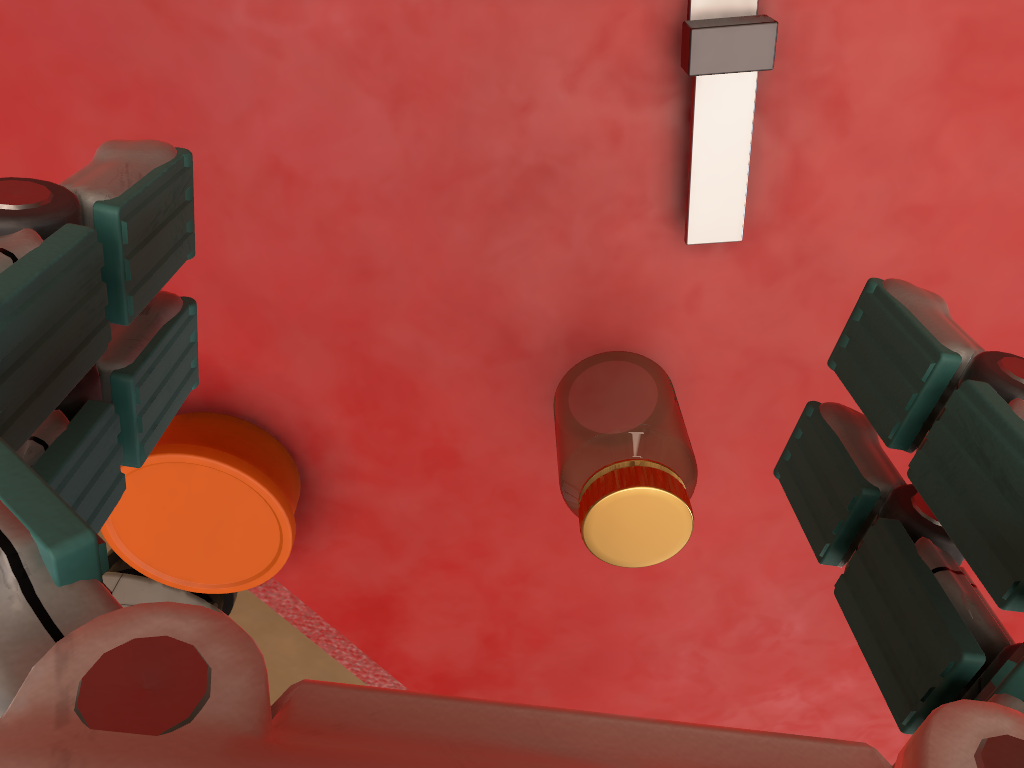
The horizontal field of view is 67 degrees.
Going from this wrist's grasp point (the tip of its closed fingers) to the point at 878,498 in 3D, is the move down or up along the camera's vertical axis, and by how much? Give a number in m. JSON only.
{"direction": "down", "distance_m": 0.030}

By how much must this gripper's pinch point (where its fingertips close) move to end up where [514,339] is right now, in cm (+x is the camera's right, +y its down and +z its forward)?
(0.0, -1.3, 25.8)

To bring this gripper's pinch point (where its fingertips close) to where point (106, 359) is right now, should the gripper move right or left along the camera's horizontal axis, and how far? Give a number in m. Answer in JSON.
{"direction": "left", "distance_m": 0.065}

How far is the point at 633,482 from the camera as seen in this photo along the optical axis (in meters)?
0.332

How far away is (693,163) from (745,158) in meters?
0.022

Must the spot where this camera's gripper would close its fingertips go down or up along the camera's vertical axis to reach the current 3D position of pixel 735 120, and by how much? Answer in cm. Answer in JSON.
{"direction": "up", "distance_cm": 10.1}

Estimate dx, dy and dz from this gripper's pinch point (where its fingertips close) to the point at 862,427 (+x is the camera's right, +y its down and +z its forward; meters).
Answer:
(0.066, 0.019, 0.002)

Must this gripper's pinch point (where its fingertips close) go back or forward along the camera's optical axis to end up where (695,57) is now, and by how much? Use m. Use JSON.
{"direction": "forward", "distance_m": 0.158}

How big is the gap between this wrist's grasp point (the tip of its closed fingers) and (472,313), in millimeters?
252

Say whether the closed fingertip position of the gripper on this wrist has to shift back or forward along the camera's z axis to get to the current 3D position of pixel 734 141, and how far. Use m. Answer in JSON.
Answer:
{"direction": "forward", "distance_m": 0.183}

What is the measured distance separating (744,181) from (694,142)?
30 mm

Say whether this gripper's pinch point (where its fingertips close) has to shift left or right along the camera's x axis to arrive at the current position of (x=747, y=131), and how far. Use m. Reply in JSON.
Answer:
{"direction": "right", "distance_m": 0.098}

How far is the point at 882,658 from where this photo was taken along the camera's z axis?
0.122m

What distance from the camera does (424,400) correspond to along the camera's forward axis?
42.9 centimetres

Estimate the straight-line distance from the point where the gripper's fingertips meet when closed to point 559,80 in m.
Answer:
0.223

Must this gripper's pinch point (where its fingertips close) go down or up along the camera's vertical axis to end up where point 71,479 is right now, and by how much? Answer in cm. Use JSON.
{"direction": "down", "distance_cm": 2.3}

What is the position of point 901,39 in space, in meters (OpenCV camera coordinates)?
(0.163, -0.144, 0.326)

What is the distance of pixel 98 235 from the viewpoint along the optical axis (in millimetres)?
108

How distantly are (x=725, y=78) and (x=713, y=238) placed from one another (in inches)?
2.76

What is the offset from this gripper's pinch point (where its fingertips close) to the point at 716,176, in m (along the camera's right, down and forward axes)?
(0.088, -0.081, 0.191)
